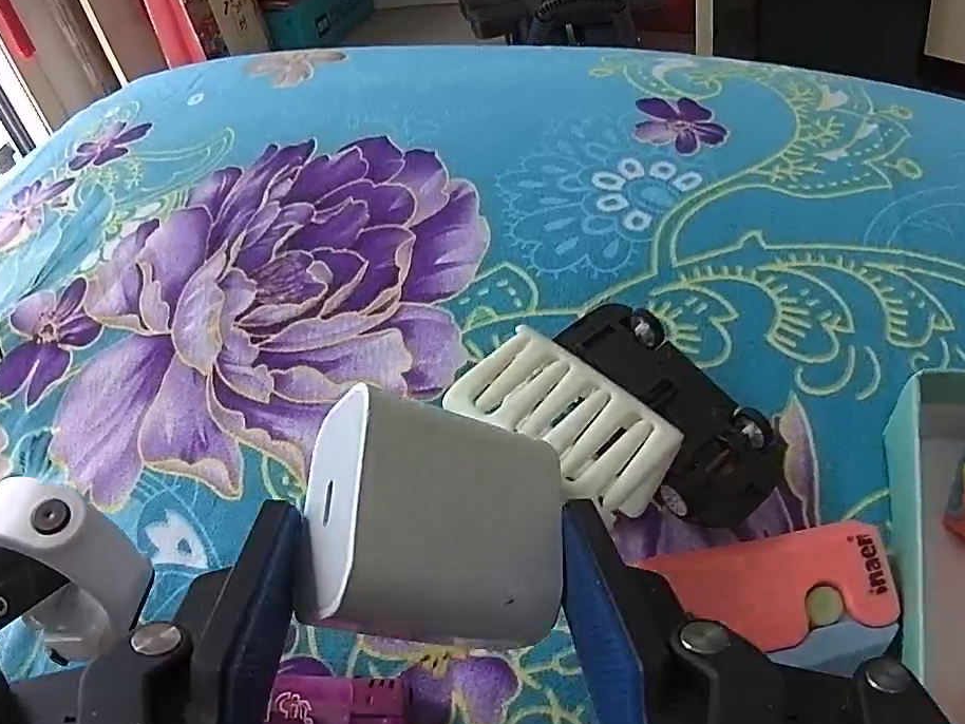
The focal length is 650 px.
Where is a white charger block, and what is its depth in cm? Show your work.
Pixel: (433, 512)
Opposite edges: (422, 640), (450, 414)
Size in pixels = √((450 - 422)² + (640 - 414)²) = 228 px
Real size ≈ 4.1 cm
Depth = focal length × real size / size in pixels = 650 × 4.1 / 228 = 11.7 cm
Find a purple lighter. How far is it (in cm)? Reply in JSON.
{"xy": [309, 712], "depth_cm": 13.9}
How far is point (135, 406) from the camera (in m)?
0.234
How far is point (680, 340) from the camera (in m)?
0.201
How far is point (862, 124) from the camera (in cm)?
24.1
